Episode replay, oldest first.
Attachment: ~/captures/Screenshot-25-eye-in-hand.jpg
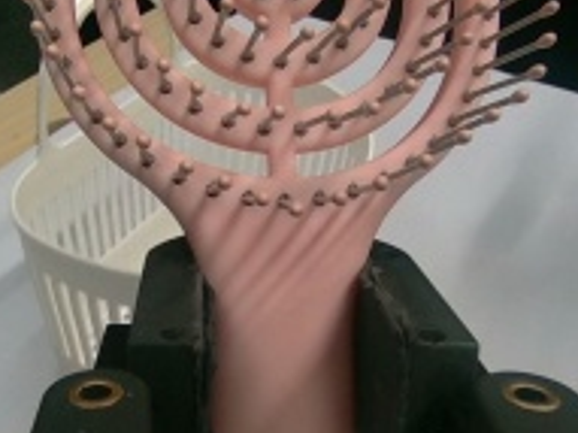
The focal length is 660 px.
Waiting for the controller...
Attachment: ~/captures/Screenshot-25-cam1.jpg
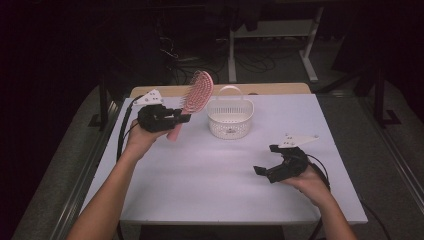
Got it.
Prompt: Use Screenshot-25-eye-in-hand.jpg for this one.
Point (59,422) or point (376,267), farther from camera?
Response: Point (376,267) sits farther back.

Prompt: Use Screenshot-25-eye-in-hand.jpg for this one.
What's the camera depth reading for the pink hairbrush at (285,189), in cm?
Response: Depth: 8.7 cm.

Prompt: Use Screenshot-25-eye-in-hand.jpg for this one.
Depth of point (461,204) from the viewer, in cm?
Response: I'd say 42.9 cm.

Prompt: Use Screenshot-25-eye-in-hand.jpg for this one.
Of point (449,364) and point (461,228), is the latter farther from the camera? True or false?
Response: True

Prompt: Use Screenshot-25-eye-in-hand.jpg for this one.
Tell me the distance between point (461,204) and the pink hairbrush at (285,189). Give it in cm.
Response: Just about 35.9 cm.

